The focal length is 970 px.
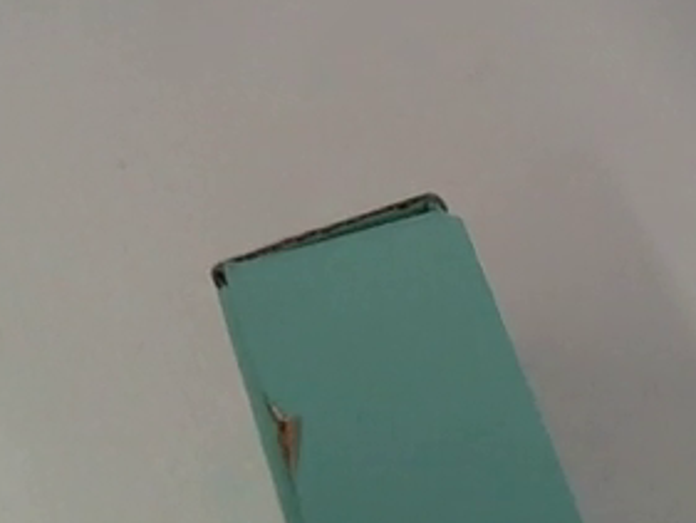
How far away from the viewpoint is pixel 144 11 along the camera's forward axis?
29.5cm

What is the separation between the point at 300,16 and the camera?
0.293 meters

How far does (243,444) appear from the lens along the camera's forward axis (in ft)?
0.816

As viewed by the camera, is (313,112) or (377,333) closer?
(377,333)

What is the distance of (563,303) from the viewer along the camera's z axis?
0.259 meters

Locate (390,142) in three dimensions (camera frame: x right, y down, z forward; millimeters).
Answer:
(12, -34, 277)

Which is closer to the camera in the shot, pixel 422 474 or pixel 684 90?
pixel 422 474

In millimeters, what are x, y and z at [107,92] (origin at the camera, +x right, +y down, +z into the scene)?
(-71, -49, 286)

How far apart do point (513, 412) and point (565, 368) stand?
0.396 ft

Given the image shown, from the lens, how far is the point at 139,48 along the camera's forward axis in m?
0.291

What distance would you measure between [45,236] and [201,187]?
0.149 feet

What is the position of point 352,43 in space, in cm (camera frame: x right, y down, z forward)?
(0.2, -6.5, 28.9)

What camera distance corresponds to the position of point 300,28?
0.956 ft

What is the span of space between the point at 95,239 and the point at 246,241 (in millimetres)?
42

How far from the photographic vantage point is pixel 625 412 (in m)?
0.248

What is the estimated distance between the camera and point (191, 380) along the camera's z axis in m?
0.255

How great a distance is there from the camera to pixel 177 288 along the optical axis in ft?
0.867

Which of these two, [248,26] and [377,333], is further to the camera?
[248,26]

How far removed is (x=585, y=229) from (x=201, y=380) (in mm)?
112

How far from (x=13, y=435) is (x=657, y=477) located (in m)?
0.166

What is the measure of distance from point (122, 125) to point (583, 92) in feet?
0.439
